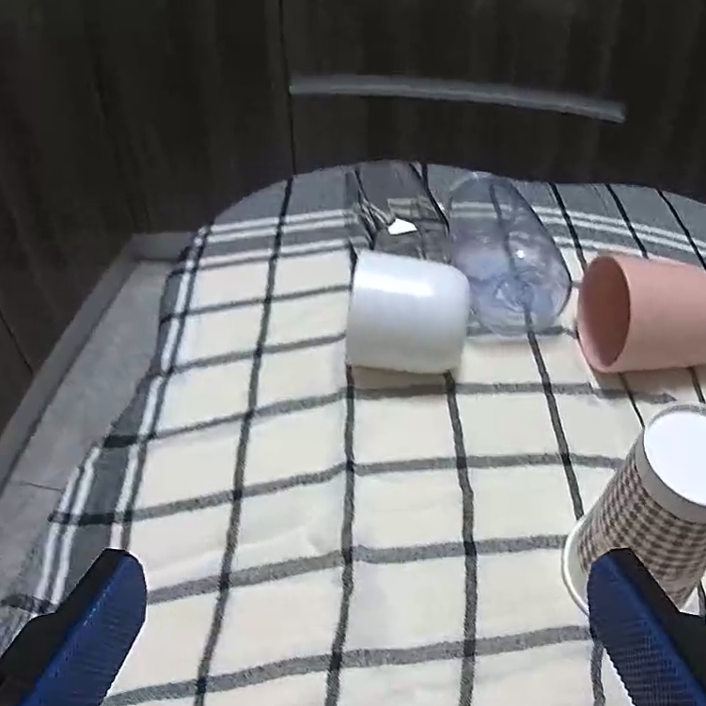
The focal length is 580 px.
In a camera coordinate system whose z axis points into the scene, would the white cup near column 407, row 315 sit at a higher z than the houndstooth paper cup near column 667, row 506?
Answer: yes
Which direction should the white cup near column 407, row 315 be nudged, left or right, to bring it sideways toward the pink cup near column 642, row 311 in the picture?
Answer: right
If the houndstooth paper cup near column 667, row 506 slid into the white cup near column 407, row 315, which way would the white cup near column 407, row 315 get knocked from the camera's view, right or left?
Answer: left
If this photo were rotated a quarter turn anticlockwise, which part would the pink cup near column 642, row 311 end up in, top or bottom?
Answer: top
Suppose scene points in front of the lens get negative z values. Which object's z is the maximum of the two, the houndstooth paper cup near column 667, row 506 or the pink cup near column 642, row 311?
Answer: the houndstooth paper cup
